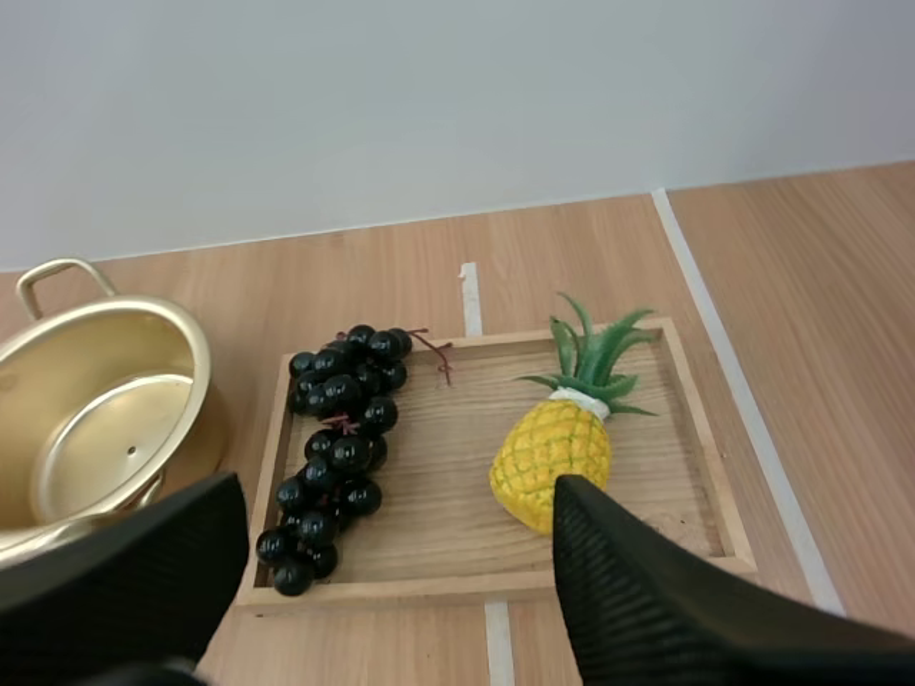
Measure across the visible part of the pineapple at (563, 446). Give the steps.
Actual size ≈ 12.1 cm
Opposite edges: (527, 525), (622, 318)
Size in pixels = √((622 - 527)² + (525 - 318)²) = 228 px
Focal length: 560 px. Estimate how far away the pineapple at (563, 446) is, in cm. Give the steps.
Distance = focal length · actual size / size in pixels = 560 · 12.1 / 228 = 29.7 cm
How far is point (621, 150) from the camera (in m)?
0.434
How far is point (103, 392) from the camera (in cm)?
39.4
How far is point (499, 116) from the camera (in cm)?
40.5
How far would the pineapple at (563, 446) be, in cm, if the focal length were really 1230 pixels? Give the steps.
Distance = focal length · actual size / size in pixels = 1230 · 12.1 / 228 = 65.3 cm
